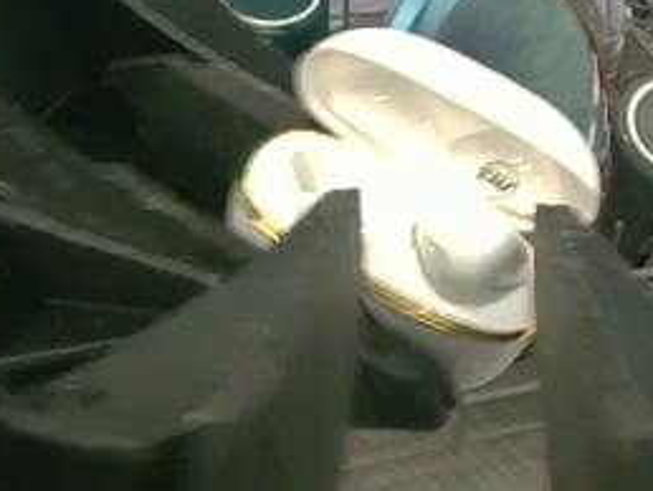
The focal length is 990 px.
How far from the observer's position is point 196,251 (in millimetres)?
157

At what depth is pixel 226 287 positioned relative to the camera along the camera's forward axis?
0.110 m

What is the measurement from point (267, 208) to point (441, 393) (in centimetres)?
4.0

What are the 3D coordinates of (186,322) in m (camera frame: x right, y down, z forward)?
(-0.013, 0.007, 0.100)

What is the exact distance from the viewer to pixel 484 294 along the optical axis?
152 mm

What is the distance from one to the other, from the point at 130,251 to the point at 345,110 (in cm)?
4.0

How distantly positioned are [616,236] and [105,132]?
39.2 centimetres

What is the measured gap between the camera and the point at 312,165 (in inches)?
6.45

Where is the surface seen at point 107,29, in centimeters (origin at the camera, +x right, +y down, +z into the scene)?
(-3.9, -3.9, 18.2)

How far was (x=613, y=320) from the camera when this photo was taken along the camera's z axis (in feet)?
0.324

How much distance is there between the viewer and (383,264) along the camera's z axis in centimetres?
15.3

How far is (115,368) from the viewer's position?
8.9 centimetres

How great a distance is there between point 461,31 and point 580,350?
1.419 feet

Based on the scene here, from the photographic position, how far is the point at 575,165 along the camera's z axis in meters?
0.151

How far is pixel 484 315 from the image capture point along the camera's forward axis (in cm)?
15.3

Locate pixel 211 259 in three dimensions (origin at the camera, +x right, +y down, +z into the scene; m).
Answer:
(-0.017, 0.002, 0.157)
